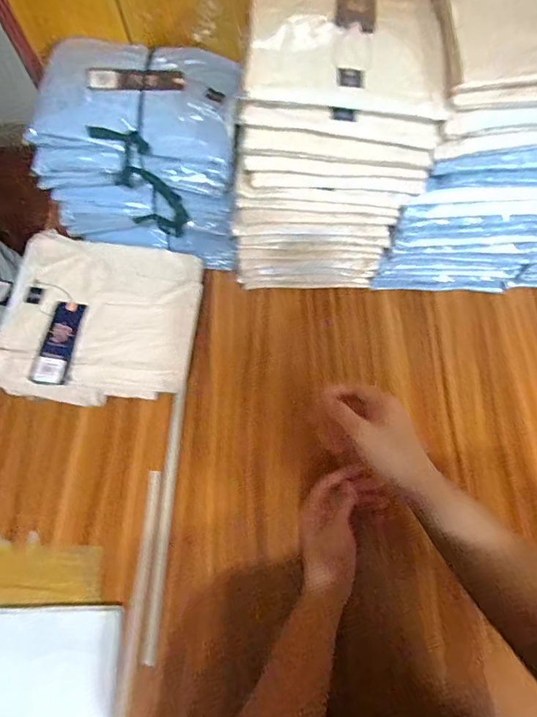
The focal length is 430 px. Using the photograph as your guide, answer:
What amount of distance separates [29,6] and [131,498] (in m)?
0.67

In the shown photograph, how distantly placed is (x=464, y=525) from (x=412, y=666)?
246mm

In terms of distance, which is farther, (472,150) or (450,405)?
(450,405)

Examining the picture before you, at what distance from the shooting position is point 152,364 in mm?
576

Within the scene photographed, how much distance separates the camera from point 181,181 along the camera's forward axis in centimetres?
57.0

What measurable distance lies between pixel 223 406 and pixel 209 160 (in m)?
0.34

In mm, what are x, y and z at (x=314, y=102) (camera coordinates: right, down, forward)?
(47, -262, 439)

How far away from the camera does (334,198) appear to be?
0.55 m

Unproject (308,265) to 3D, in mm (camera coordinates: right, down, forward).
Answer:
(61, -142, 654)

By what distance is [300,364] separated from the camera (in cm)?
65.5

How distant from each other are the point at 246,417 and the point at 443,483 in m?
0.30

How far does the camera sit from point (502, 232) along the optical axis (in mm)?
584

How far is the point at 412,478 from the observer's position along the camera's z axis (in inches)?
16.67

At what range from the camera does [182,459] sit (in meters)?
0.61

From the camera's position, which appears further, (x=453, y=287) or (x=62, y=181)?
(x=453, y=287)

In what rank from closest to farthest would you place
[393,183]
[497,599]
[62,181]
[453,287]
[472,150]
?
1. [497,599]
2. [472,150]
3. [393,183]
4. [62,181]
5. [453,287]

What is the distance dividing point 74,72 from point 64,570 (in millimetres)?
632

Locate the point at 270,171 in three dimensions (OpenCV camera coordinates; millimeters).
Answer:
(3, -223, 512)

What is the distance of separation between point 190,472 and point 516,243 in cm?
55.9

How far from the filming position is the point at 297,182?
53.1cm

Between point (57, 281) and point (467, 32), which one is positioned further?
point (57, 281)

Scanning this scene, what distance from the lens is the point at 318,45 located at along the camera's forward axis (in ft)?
1.43

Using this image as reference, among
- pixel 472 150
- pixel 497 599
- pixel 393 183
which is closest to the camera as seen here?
pixel 497 599
